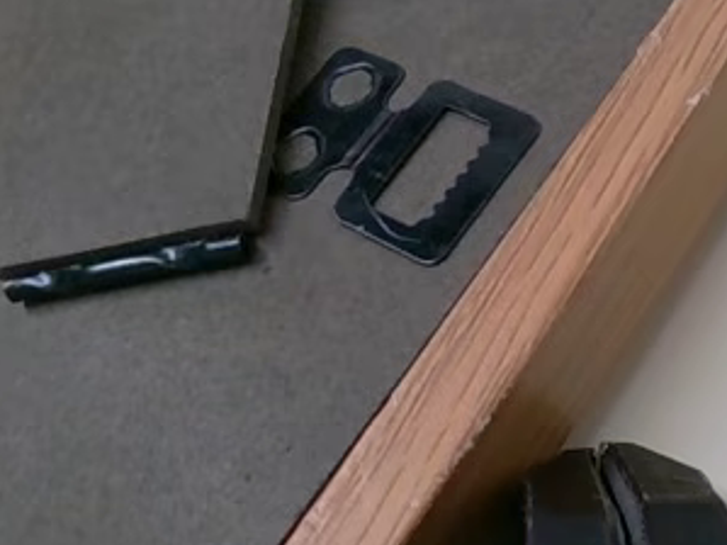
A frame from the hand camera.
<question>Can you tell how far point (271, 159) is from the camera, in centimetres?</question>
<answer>11.0cm</answer>
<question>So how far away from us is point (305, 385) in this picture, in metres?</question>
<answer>0.093m</answer>
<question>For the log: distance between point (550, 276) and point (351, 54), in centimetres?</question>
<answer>4.3cm</answer>
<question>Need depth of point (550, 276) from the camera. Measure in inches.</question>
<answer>3.4in</answer>
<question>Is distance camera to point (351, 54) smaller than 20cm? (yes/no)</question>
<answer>Yes</answer>
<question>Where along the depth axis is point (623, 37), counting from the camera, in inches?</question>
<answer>4.0in</answer>
